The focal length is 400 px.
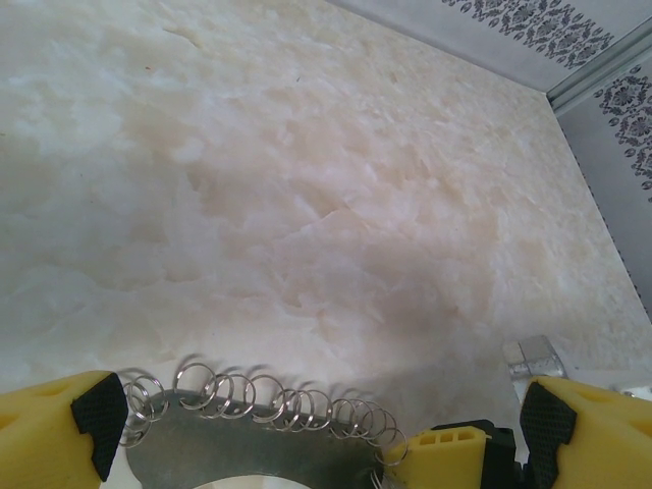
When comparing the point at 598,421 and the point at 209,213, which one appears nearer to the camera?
the point at 598,421

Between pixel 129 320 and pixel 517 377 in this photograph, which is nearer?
pixel 517 377

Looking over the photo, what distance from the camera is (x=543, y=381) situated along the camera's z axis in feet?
0.287

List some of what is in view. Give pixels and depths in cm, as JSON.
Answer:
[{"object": "counter", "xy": [306, 153], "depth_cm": 32.3}]

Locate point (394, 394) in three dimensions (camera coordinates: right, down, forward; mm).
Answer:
(52, 102, 277)

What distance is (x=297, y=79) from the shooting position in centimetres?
35.3

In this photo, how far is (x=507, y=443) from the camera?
22.4 cm

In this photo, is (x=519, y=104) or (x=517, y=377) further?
(x=519, y=104)

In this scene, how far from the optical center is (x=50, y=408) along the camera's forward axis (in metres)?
0.073

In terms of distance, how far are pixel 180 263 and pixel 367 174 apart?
7.23 inches

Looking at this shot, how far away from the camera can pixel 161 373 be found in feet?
0.681

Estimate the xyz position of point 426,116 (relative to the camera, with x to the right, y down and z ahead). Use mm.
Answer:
(118, -144, 439)

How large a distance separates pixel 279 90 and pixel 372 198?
0.392 ft

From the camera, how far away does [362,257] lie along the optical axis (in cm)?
31.1

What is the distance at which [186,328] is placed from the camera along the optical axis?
0.732ft

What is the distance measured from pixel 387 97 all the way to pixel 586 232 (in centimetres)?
34.1

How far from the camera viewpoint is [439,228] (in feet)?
1.227

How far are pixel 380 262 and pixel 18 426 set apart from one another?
0.888 feet
